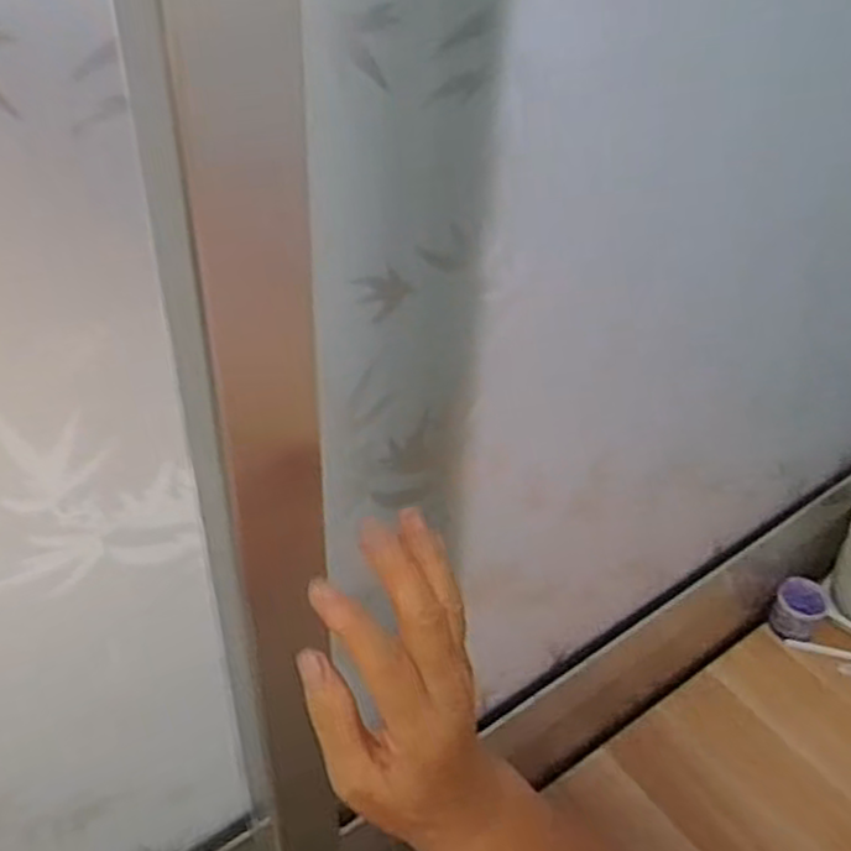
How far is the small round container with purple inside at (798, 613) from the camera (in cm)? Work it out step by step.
Opposite edges: (798, 576), (798, 641)
True size ≈ 7.0 cm
Apparent size = 641 - 576 = 65 px
Focal length ≈ 940 px
Depth = focal length × true size / apparent size = 940 × 7.0 / 65 = 101.2 cm
